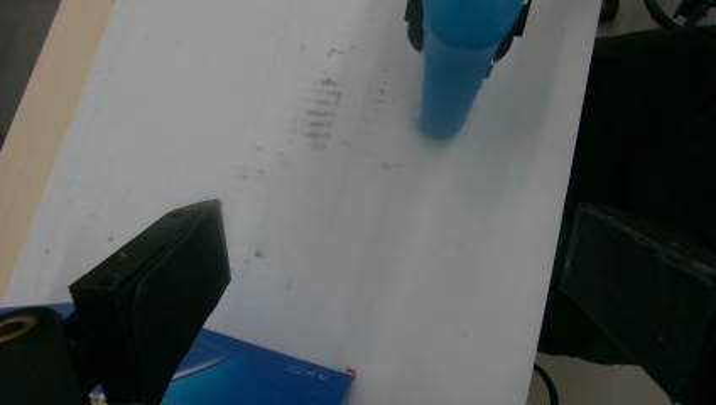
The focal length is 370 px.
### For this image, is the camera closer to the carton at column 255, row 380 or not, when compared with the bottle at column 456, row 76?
No.

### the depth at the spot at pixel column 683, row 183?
It's roughly 15.6 inches from the lens.

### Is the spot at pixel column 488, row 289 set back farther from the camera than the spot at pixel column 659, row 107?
No.

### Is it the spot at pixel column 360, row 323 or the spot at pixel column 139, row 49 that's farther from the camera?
The spot at pixel column 139, row 49 is deeper.

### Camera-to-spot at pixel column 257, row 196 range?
Roughly 13.9 inches.

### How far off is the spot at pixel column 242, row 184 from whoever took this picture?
About 14.1 inches.

